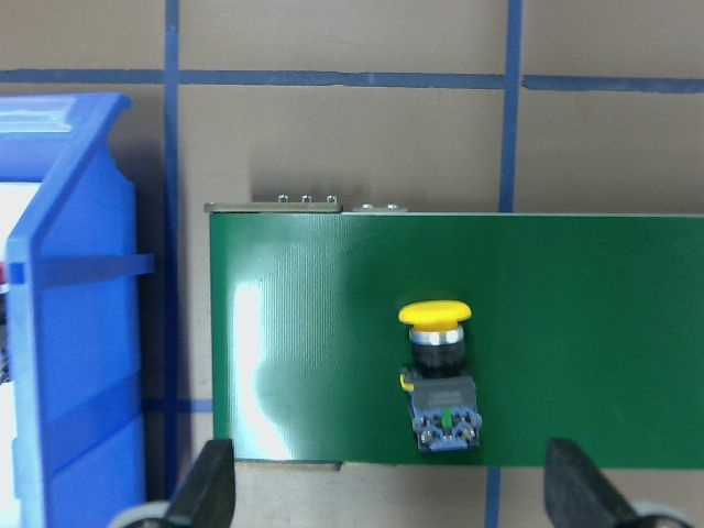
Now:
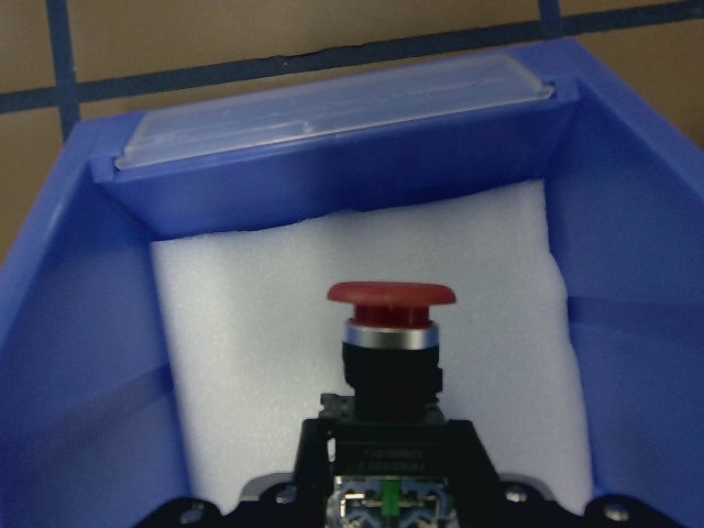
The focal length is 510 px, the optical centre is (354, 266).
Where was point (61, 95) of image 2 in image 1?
out of view
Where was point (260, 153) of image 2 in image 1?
out of view
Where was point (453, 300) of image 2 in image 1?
moved
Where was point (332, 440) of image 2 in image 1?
moved
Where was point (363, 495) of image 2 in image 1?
on the gripper
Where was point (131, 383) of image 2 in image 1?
out of view
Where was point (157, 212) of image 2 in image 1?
out of view
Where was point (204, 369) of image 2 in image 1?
out of view
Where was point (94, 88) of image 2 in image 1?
out of view
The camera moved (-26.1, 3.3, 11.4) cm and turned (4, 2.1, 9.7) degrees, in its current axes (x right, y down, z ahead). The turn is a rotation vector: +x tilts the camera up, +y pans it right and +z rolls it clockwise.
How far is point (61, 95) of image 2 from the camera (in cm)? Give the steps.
Same point in image 1: out of view, so can't triangulate
Depth ≈ 25.0 cm
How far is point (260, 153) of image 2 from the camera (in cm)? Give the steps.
Same point in image 1: out of view, so can't triangulate
Depth ≈ 18.5 cm
